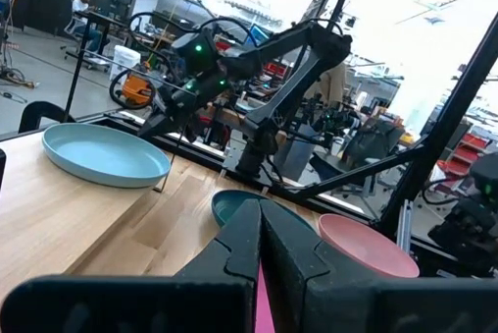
From the fingertips, the distance to the teal plate at (101, 154) comes to 43.8 centimetres.
